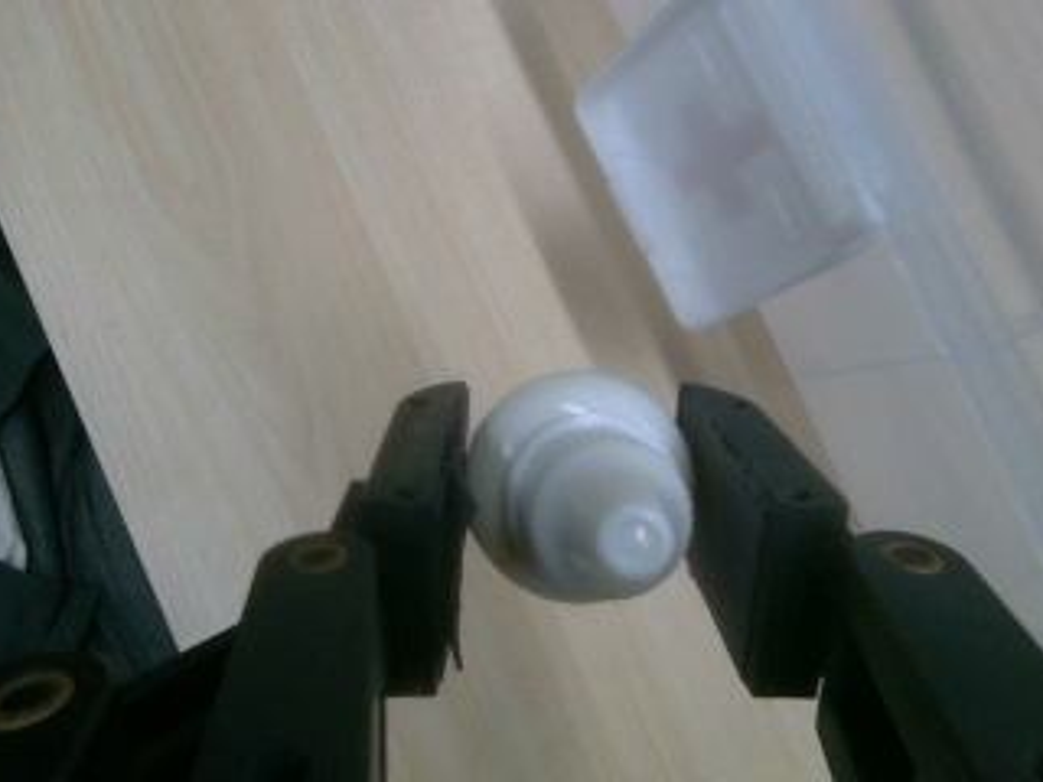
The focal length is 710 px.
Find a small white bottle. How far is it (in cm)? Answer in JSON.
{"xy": [578, 470], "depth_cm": 7.9}
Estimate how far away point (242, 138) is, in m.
0.231
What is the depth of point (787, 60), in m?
0.134
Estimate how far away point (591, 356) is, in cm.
22.9
